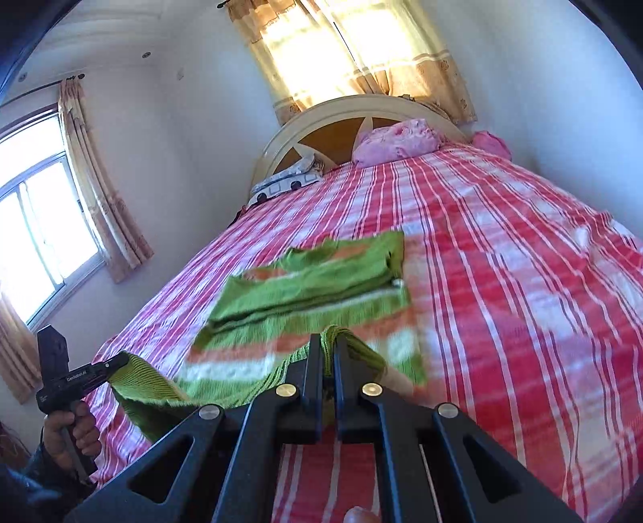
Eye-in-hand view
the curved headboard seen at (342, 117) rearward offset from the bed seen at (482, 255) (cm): 120.5
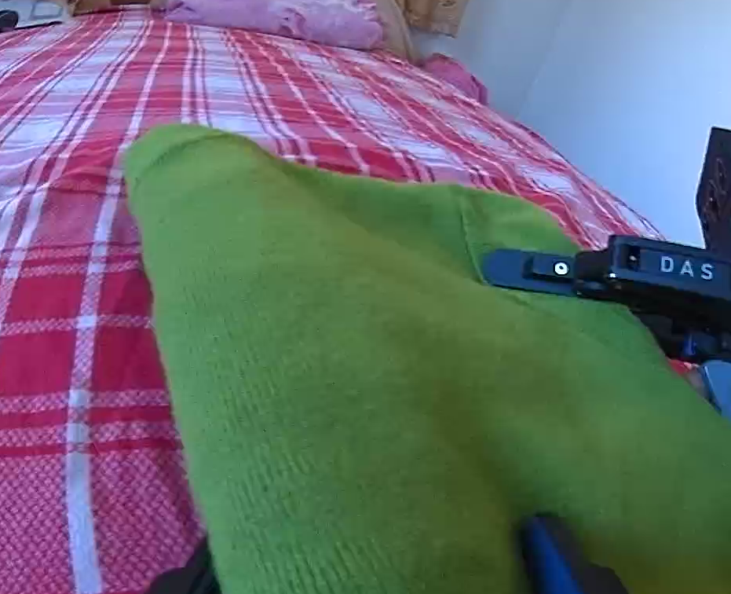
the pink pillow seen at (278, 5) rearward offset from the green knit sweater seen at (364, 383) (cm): 88.8
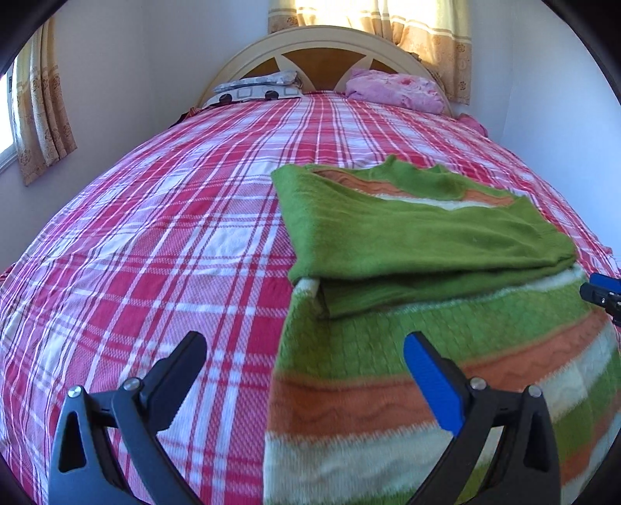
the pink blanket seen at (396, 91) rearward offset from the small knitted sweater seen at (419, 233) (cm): 74.9
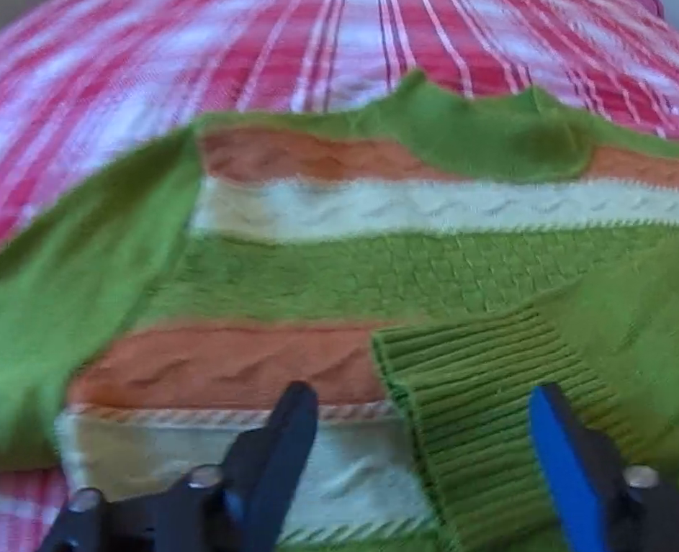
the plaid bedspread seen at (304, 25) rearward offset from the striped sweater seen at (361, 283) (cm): 21.8
